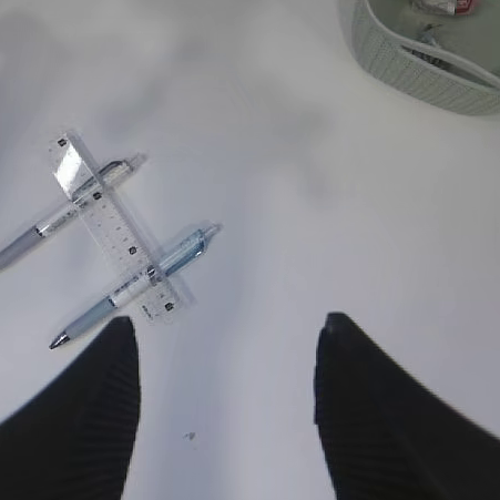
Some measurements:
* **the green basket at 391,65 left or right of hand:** right
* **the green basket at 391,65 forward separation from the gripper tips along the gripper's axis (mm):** 293
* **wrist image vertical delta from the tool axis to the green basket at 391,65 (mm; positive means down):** -10
